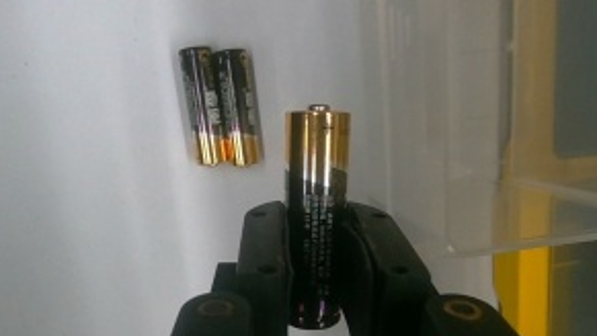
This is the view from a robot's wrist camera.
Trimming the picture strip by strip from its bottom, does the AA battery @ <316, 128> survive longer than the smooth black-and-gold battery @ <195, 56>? no
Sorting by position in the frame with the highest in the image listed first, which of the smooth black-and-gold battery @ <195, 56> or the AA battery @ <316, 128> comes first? the smooth black-and-gold battery
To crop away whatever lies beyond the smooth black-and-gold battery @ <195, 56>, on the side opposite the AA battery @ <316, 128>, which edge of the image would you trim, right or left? left
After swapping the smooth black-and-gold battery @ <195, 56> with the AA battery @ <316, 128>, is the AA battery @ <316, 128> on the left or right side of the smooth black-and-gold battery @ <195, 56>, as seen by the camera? left
